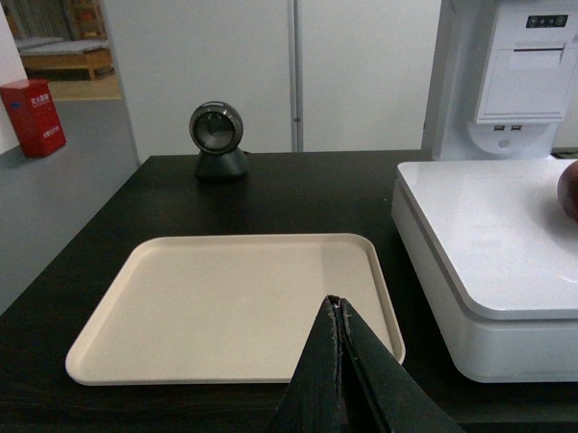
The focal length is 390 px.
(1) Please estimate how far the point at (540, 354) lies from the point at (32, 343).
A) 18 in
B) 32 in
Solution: A) 18 in
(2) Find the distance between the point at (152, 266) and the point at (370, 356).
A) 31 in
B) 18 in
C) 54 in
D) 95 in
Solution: B) 18 in
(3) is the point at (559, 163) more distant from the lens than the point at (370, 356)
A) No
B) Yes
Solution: B) Yes
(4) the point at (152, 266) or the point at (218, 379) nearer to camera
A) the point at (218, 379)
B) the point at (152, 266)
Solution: A) the point at (218, 379)
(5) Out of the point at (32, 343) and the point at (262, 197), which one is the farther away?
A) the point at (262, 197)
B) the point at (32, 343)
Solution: A) the point at (262, 197)
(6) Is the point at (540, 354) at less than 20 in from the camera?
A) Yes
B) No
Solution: A) Yes
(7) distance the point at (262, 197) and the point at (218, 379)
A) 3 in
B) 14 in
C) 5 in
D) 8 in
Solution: B) 14 in
